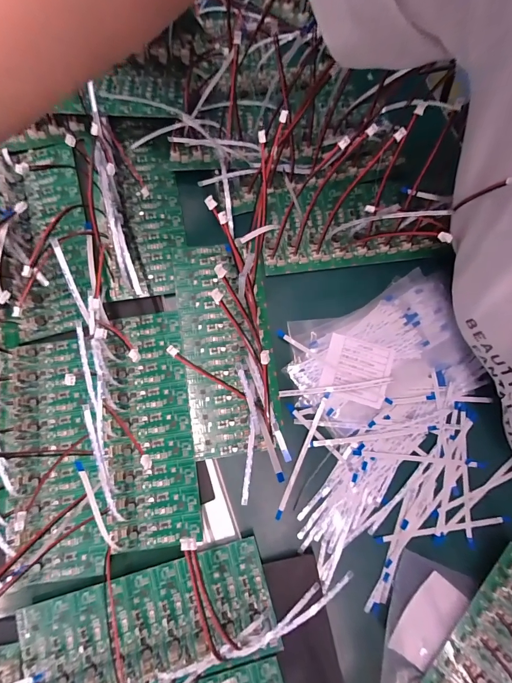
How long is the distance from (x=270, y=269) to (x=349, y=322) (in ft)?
0.301

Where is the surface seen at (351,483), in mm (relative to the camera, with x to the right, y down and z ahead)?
(84, 125, 300)

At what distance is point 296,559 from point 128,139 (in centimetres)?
42.9

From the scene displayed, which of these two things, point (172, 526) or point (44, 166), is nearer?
point (172, 526)

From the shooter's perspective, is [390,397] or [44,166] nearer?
[390,397]

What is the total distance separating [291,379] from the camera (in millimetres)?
309

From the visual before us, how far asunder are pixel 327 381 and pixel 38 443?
258 millimetres

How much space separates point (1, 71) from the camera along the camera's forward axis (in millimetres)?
189

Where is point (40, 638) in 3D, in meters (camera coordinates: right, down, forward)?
(-0.171, 0.236, 0.271)

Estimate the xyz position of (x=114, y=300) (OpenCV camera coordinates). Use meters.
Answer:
(-0.132, -0.038, 0.318)

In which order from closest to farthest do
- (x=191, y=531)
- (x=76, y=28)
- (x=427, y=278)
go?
(x=76, y=28), (x=191, y=531), (x=427, y=278)

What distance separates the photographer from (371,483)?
301 mm

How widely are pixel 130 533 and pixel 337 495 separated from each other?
0.583ft

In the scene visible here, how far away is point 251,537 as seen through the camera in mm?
286

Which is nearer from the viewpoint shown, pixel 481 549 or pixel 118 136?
pixel 481 549

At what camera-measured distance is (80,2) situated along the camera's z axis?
18.4cm

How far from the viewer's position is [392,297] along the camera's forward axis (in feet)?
1.046

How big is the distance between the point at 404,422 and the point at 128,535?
10.03 inches

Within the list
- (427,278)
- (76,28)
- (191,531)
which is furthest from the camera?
(427,278)

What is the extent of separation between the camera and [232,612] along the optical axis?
0.272m

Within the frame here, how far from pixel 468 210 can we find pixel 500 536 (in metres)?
0.269

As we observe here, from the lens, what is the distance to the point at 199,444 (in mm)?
296

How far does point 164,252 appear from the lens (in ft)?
1.093
